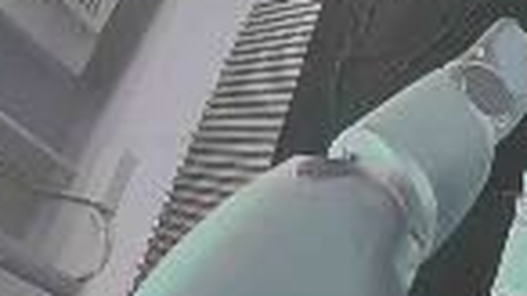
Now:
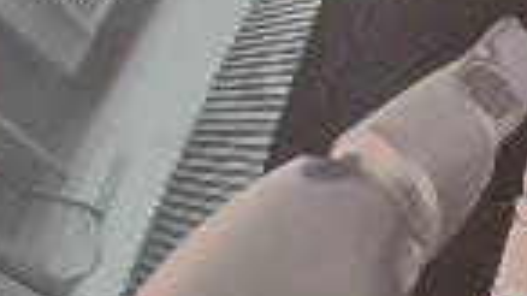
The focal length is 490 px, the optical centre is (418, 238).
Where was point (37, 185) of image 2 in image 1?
[45, 185]
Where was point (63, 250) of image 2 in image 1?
[72, 249]
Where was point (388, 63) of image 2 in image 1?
[394, 54]
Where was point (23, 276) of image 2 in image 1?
[33, 275]
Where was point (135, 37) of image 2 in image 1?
[140, 35]
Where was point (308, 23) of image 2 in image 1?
[313, 16]
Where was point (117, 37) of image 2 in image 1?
[122, 35]
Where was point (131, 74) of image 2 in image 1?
[137, 71]
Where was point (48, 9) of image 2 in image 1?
[54, 8]
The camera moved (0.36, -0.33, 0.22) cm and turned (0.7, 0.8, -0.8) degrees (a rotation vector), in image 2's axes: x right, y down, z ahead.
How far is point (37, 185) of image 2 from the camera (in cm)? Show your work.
Match in image 1: (45, 185)
Lens distortion: too large to triangulate
Depth ≈ 160.0 cm
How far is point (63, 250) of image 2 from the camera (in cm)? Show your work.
Match in image 1: (72, 249)
Lens distortion: too large to triangulate
Depth ≈ 144.3 cm
